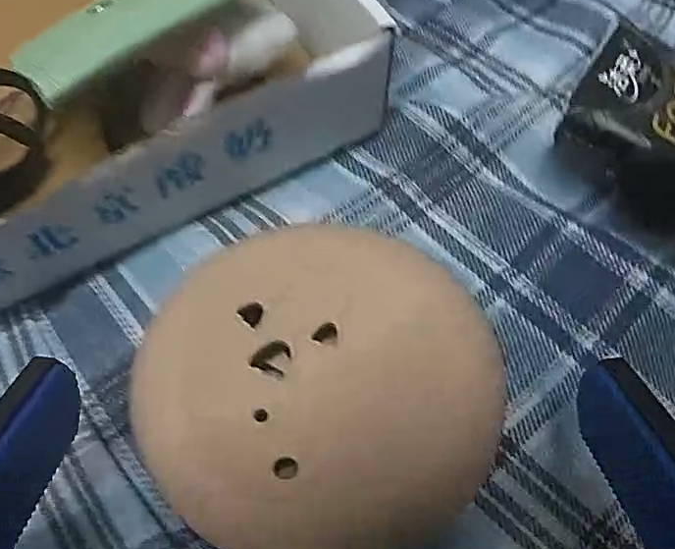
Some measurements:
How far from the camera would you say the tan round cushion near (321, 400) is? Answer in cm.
12.7 centimeters
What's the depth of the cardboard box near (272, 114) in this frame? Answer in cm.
14.7 centimeters
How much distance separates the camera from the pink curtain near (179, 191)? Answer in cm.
This image doesn't seem to have a pink curtain in it.
